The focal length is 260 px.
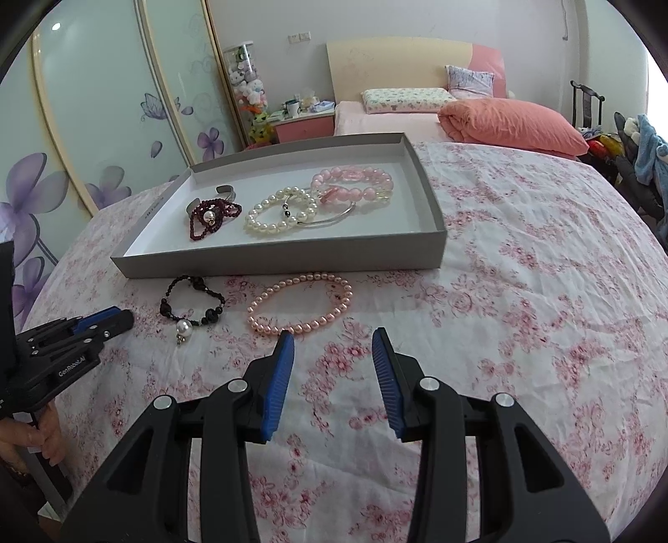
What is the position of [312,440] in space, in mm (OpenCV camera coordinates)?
(-11, 87, 112)

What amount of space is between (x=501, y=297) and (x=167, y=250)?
1.052ft

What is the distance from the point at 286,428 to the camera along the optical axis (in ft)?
0.39

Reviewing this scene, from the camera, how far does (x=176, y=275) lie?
0.21m

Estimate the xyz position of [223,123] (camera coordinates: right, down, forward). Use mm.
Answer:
(-882, -1188, 1692)

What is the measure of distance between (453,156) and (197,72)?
6.359 feet

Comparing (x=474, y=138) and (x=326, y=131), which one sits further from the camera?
(x=326, y=131)

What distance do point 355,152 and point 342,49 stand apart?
1887 mm

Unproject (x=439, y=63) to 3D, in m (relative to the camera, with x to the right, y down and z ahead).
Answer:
(0.826, -1.625, 1.399)

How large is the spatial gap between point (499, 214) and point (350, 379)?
0.662 feet

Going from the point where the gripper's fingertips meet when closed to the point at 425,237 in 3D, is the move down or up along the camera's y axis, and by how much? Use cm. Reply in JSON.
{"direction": "up", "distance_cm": 5.7}

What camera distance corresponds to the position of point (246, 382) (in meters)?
0.07

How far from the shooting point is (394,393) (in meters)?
0.08

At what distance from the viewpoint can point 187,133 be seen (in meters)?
1.27

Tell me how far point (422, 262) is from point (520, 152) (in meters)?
0.34

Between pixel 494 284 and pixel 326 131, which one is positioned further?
pixel 326 131

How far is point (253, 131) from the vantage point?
1.81 meters

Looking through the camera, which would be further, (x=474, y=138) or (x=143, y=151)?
(x=143, y=151)

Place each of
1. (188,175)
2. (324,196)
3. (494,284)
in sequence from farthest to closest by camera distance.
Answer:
1. (188,175)
2. (324,196)
3. (494,284)

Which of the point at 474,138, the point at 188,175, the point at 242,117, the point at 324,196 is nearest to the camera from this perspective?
the point at 324,196

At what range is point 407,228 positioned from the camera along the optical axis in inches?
8.16

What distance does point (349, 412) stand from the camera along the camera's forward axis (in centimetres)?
12.1

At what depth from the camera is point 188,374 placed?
146 millimetres

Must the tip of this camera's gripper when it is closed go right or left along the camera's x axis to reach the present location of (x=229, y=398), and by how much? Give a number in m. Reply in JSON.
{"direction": "left", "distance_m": 0.033}

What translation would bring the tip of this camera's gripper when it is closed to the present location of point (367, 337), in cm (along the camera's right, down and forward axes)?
(1.9, 0.3, 2.1)

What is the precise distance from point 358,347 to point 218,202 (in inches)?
8.57

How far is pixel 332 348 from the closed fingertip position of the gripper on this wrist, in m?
0.02
